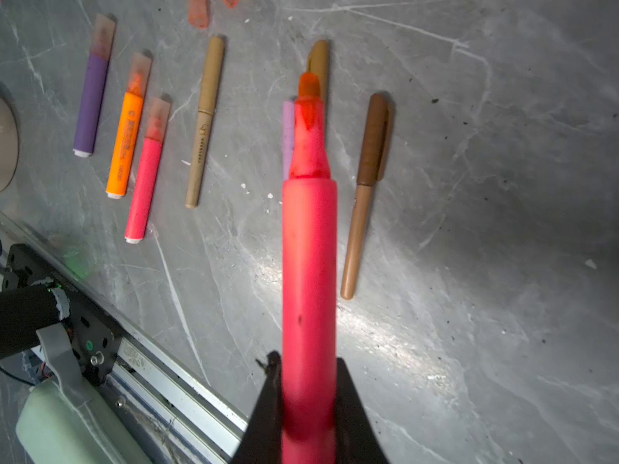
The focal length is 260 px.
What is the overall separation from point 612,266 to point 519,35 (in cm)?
13.9

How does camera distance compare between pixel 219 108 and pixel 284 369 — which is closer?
pixel 284 369

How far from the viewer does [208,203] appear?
9.31 inches

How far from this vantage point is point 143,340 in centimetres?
27.3

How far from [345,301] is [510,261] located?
4.34 inches

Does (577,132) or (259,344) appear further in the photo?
(259,344)

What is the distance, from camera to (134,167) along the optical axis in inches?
10.34

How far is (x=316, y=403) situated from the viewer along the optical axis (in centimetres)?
6.9

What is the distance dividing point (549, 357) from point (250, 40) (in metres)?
0.301

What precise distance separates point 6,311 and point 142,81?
0.819ft

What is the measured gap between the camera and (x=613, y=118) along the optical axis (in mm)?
148

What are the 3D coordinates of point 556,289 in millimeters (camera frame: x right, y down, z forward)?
(150, 33, 162)

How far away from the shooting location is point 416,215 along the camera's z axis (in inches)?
7.22

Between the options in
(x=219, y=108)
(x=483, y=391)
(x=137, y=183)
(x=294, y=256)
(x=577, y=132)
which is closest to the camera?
(x=294, y=256)

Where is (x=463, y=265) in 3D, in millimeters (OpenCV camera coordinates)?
(102, 21, 177)

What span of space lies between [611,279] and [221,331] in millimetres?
276

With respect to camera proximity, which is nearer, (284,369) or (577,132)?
(284,369)

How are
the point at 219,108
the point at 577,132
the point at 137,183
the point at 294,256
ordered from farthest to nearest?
1. the point at 137,183
2. the point at 219,108
3. the point at 577,132
4. the point at 294,256

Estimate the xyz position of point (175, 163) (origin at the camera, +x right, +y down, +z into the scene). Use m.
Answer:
(-0.129, -0.062, 0.246)

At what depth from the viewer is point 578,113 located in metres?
0.152

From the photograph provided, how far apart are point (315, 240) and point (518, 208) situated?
164 mm

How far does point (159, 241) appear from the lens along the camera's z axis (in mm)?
259

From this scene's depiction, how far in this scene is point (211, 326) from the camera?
0.806 feet
